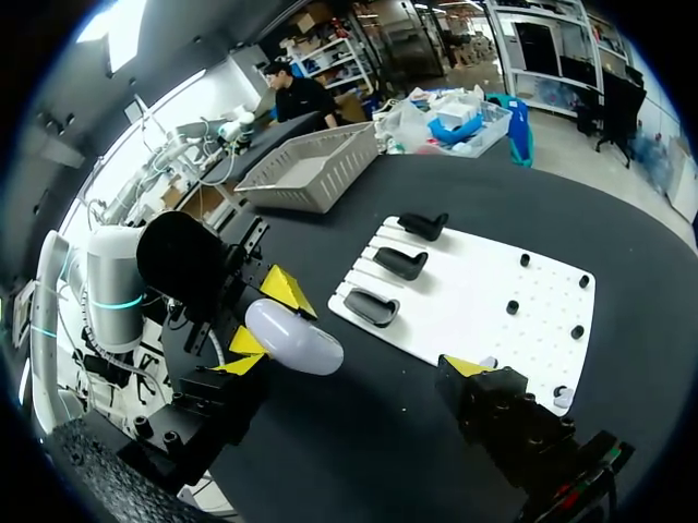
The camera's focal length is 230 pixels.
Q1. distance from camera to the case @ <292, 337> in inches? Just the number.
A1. 3.8

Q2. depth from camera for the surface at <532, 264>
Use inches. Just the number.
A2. 7.8

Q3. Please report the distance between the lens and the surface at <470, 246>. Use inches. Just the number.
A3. 9.7

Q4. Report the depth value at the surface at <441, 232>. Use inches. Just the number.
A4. 10.8

